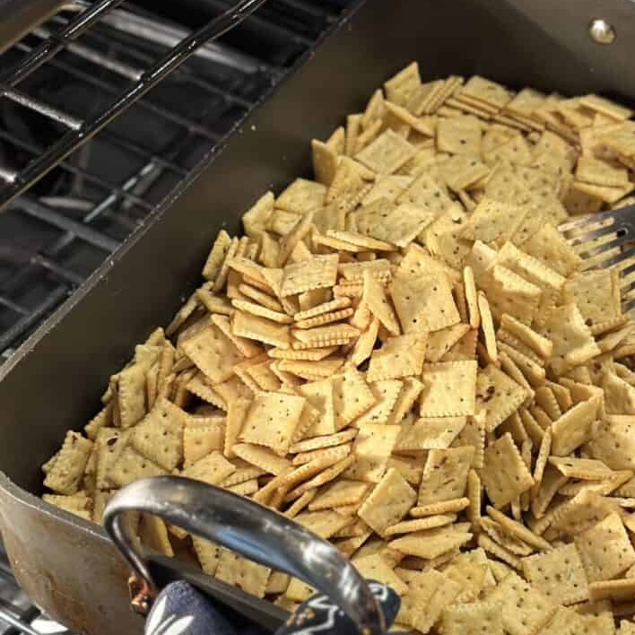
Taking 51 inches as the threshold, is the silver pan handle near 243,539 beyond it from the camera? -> No
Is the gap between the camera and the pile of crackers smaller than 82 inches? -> Yes
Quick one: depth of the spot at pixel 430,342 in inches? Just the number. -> 39.7
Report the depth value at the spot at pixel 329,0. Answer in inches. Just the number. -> 50.4
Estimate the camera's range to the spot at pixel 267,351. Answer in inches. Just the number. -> 40.5
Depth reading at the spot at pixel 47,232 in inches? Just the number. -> 46.4
